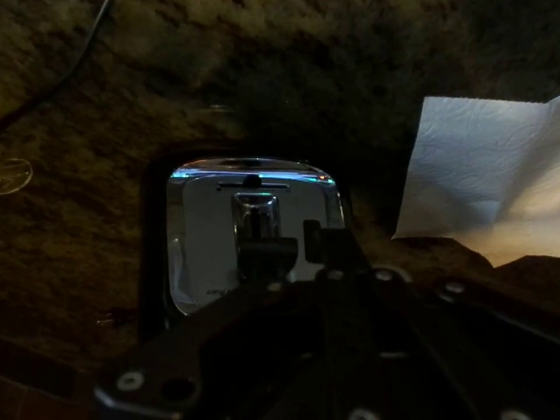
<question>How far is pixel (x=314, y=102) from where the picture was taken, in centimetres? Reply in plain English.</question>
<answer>About 34.5 cm.</answer>
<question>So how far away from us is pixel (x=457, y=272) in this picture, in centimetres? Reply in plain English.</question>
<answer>That's 53.3 cm.</answer>
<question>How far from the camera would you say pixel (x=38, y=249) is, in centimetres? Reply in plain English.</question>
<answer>It's 42.8 cm away.</answer>
